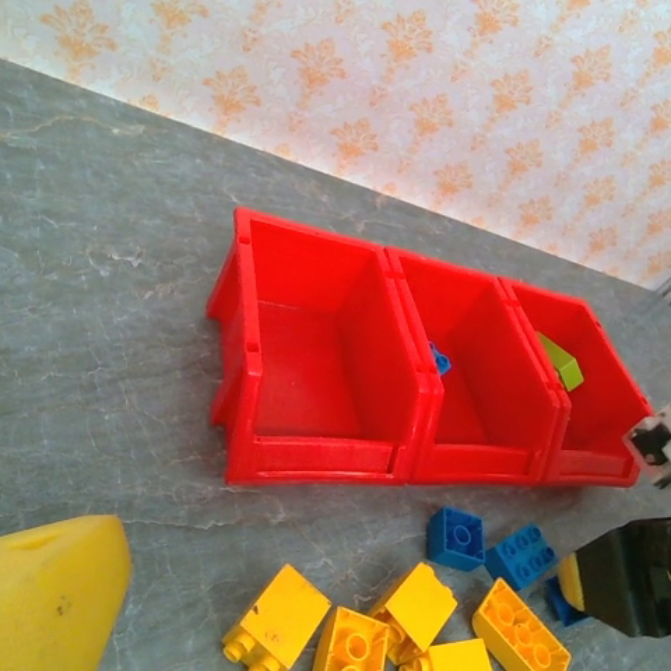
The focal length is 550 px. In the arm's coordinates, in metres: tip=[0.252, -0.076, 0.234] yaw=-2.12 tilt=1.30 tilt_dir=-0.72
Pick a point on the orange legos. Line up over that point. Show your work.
Orange legos: at (415, 608)
Where the gripper would land: below the image
Offset right in the image ≈ 0.125 m
Offset up in the image ≈ 0.071 m
Image right, in the arm's axes = (cos(yaw), sin(yaw)) = (cos(-2.12), sin(-2.12)) = (-0.522, -0.853)
Image up, in the arm's axes = (-sin(yaw), cos(yaw)) = (0.853, -0.522)
Move = offset right * image right + offset up * image up = 0.125 * (-0.522, -0.853) + 0.071 * (0.853, -0.522) = (-0.005, -0.144) m
Goal = tip + move = (0.252, -0.076) + (-0.005, -0.144) = (0.247, -0.220) m
Length of the move = sqrt((-0.005)^2 + (-0.144)^2) = 0.144 m
Lined up to begin with (within 0.02 m)? 0.144 >= 0.02, so no
